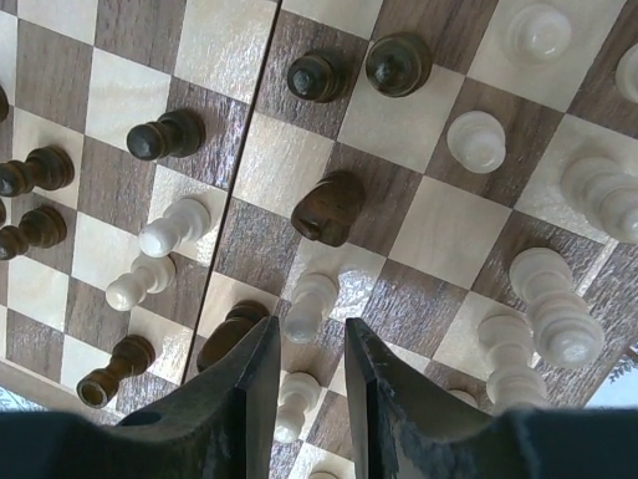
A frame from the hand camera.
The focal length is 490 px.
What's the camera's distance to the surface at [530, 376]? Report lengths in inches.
5.1
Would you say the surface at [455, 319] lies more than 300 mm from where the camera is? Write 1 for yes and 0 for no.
0
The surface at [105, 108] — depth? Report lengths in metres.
0.172
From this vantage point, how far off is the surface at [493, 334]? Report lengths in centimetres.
16.0
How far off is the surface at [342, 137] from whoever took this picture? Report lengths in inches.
6.1
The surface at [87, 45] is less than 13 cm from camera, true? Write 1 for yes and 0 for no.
0
